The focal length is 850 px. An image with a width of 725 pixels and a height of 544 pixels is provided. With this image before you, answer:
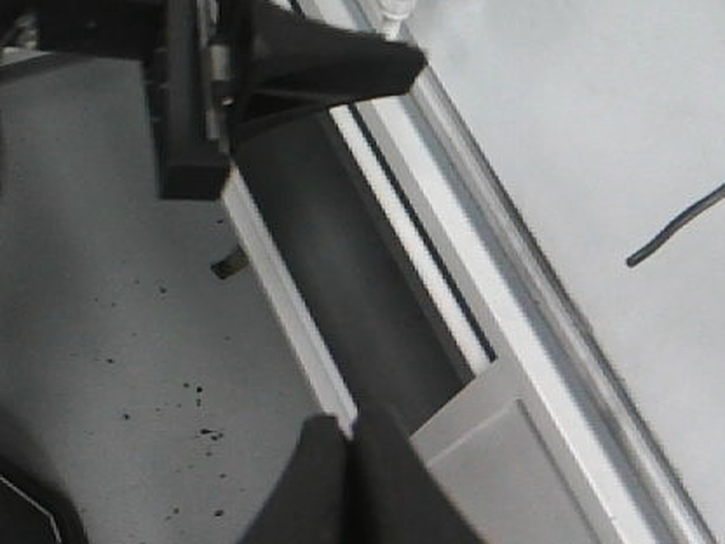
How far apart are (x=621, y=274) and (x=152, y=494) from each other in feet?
3.030

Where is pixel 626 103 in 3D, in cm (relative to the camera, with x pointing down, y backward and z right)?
(-5.0, -25.1, 7.8)

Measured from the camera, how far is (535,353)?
1.202 ft

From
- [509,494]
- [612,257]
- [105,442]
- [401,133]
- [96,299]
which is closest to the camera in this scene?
[612,257]

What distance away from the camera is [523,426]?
16.01 inches

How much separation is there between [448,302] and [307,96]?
175 mm

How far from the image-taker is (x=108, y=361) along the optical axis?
114.8 centimetres

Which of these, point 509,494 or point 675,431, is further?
point 509,494

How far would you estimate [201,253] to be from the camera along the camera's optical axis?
4.044ft

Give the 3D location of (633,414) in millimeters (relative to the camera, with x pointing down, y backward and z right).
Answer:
(51, -309, 97)

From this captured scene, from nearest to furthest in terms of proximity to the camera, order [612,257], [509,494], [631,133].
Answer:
[631,133], [612,257], [509,494]

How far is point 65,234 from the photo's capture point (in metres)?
1.209

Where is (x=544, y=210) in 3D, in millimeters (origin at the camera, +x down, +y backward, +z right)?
(-23, -312, 67)

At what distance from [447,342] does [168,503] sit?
29.21 inches

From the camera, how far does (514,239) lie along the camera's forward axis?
33.4 centimetres

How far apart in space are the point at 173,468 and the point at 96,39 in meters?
0.925

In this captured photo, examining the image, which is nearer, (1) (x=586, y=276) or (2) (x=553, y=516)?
(1) (x=586, y=276)

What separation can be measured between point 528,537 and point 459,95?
0.248m

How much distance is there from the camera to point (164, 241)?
123.0 centimetres

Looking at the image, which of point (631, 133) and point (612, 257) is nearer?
point (631, 133)

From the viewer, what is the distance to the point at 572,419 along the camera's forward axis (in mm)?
358

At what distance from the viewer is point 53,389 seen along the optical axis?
1120mm

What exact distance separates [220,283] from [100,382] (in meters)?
0.212
